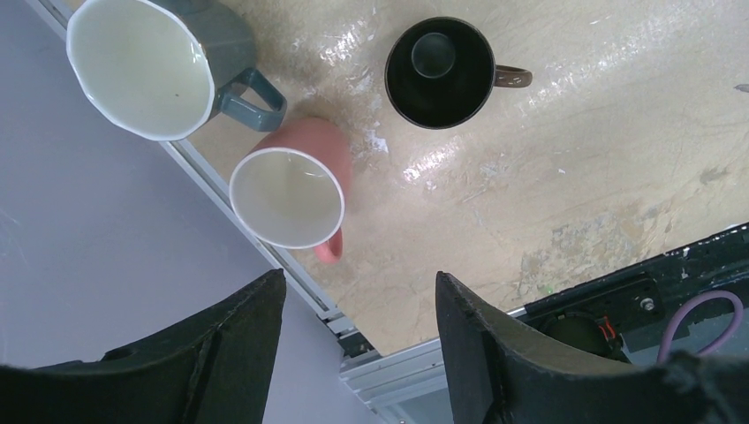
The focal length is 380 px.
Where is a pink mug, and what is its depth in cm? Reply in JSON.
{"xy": [290, 183], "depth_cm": 33.9}
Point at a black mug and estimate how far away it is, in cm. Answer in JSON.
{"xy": [443, 72], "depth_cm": 30.4}
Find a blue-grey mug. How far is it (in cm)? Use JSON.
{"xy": [162, 53], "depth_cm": 25.3}
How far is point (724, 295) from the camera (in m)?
0.362
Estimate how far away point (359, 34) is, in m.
0.302
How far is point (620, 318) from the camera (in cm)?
42.5
